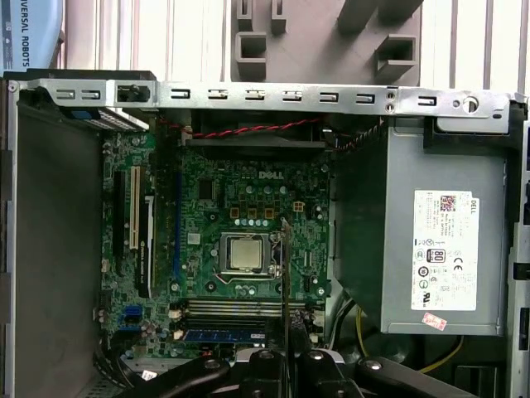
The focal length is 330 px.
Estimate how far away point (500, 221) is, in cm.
21.0
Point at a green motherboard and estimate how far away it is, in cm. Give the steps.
Location: (203, 232)
Endpoints: (102, 240), (328, 245)
Size in pixels = √((328 − 102)² + (245 − 240)²) = 226 px
Actual size ≈ 24.3 cm
Depth = focal length × actual size / size in pixels = 330 × 24.3 / 226 = 35.5 cm
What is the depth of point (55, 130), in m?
0.274
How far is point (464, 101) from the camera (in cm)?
19.6
